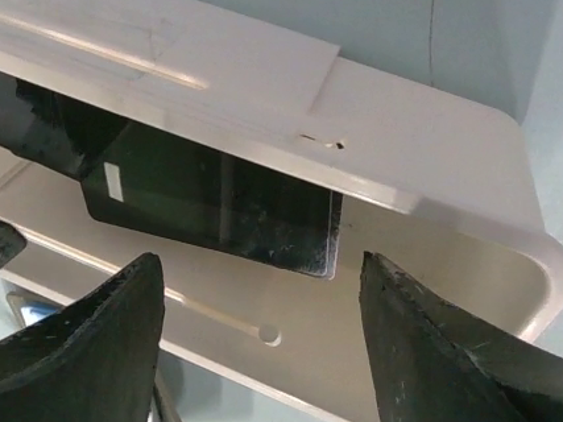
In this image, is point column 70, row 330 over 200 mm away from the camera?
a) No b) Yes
a) No
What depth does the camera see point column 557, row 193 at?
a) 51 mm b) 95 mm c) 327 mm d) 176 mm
d) 176 mm
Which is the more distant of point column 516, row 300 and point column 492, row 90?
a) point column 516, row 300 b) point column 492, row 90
b) point column 492, row 90
